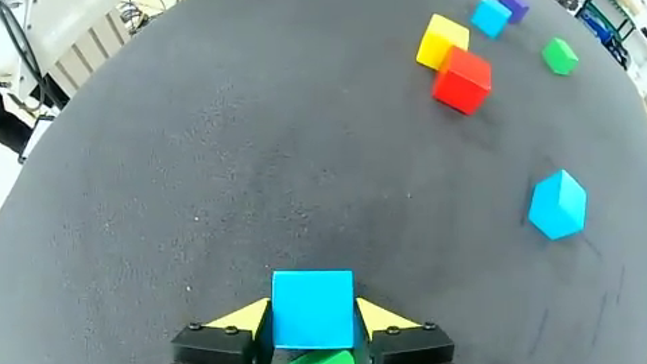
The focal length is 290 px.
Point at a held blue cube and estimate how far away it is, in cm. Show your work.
Location: (312, 310)
Edges: (272, 310), (355, 310)
Size in the image = 355 - 272 = 83 px
True size ≈ 3.0 cm
Depth = focal length · true size / size in the image = 290 · 3.0 / 83 = 10.5 cm
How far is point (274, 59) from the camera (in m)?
0.171
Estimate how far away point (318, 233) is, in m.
0.137
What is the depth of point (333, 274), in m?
0.103
